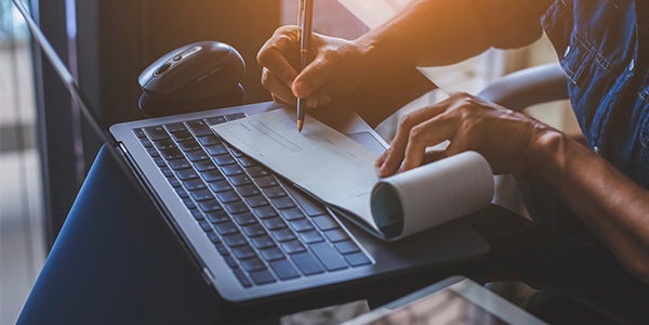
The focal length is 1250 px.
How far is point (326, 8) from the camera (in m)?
1.530
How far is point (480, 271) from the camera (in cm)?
93.4
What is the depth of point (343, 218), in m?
0.964
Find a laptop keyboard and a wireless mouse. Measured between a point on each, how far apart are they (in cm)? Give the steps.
Laptop keyboard: pixel (248, 206), depth ≈ 98.4 cm
Wireless mouse: pixel (193, 79), depth ≈ 114.0 cm
Offset in the image plane ≈ 12.5 cm
Depth offset = 114.0 - 98.4 = 15.6 cm
Straight-line distance = sqrt(offset in the image plane^2 + depth offset^2) = sqrt(12.5^2 + 15.6^2) = 20.0 cm
